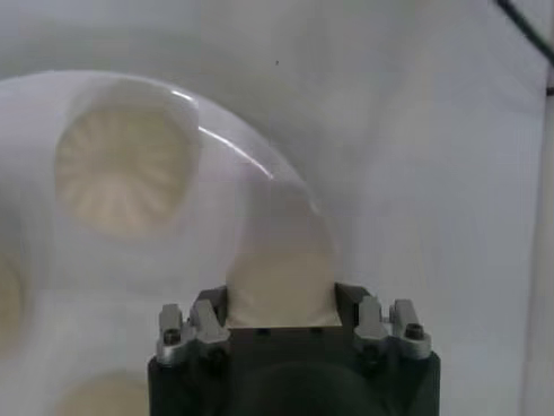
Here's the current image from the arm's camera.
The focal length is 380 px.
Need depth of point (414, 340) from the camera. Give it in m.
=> 0.148 metres from the camera.
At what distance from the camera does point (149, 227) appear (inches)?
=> The depth is 9.7 inches.
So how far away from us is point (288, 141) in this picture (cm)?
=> Looks like 28.3 centimetres.
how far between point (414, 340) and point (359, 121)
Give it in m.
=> Best guess: 0.191 metres.
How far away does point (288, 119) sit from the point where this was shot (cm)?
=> It's about 28.4 centimetres away.
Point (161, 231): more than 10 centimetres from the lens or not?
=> yep
